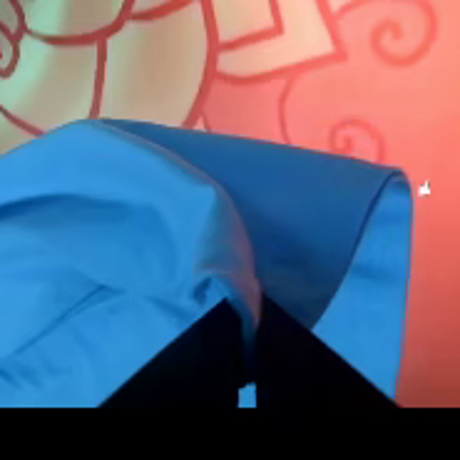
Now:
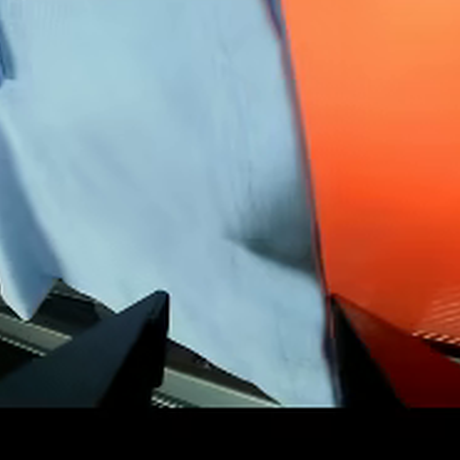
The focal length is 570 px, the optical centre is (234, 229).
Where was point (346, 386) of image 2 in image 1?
on the gripper
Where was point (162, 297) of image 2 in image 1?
on the gripper
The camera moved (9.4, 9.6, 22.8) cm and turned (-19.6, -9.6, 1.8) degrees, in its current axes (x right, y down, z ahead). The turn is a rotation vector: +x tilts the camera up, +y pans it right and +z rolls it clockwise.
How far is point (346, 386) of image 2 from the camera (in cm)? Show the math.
Match in image 1: it moves with the camera, so can't triangulate
Depth by eye ~ 17.8 cm
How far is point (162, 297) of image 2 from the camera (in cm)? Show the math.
Match in image 1: it moves with the camera, so can't triangulate
Depth by eye ~ 18.8 cm
